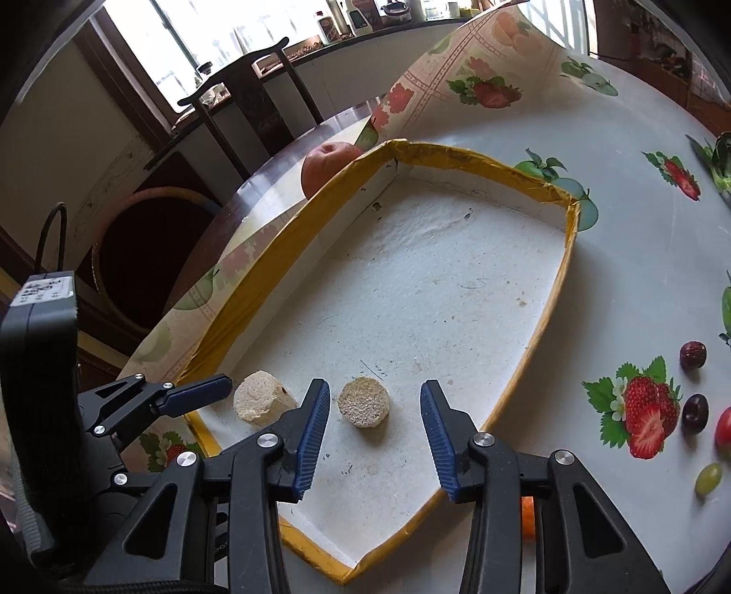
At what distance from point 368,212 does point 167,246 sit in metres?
1.183

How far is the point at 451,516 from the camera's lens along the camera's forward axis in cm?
12.8

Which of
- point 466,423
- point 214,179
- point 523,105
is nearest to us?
point 466,423

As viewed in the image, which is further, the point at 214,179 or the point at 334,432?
the point at 214,179

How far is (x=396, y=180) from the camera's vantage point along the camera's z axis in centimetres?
26.2

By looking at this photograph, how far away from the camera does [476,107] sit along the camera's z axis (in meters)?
0.253

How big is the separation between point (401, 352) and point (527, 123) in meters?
0.283

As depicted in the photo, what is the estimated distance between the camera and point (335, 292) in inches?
8.82

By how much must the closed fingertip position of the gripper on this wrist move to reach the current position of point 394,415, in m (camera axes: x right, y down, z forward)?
(0.012, 0.026, 0.037)

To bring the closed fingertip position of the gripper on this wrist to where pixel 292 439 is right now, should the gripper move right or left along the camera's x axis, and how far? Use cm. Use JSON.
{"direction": "left", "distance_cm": 2.6}

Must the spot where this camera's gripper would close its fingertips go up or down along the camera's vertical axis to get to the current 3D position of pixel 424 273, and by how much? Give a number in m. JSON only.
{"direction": "up", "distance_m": 0.068}

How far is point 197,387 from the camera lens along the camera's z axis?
0.153m

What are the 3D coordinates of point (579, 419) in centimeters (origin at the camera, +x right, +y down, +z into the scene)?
(12.7, 6.4, 13.0)

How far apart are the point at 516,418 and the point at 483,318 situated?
69 millimetres

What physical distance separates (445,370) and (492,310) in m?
0.052

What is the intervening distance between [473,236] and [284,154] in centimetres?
46.0

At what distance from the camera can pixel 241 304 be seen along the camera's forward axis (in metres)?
0.203

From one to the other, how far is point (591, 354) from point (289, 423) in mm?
183

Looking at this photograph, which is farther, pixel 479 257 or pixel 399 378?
pixel 479 257

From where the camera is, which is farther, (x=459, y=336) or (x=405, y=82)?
(x=405, y=82)

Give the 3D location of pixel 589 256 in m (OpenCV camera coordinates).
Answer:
(0.170, -0.046, 0.170)

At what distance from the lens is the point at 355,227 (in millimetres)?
250

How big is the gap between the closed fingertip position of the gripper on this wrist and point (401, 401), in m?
0.047

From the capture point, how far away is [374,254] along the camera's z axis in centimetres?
23.1

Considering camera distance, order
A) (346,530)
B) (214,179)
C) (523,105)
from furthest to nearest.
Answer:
1. (214,179)
2. (523,105)
3. (346,530)

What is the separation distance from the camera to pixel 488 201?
0.718 ft

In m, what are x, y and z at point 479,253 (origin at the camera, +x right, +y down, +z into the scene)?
(0.082, -0.047, 0.202)
